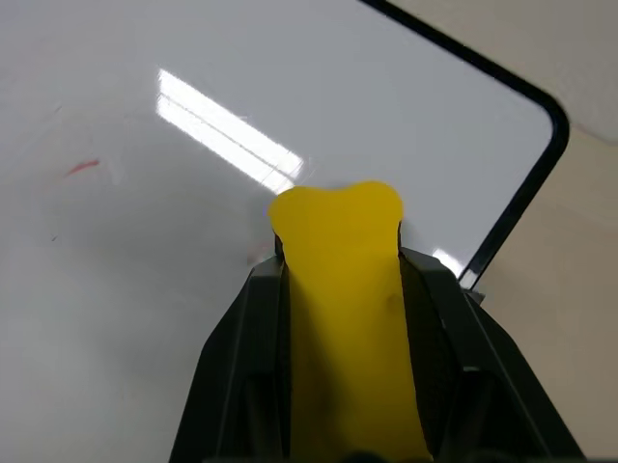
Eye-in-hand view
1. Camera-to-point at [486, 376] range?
6.2 cm
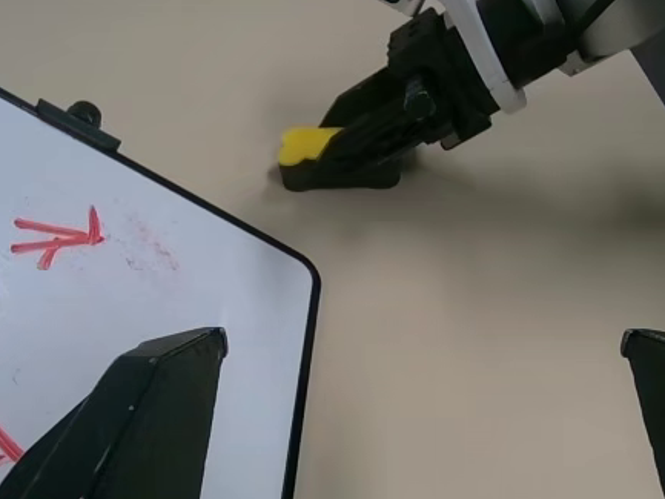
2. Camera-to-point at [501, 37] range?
28.0 cm
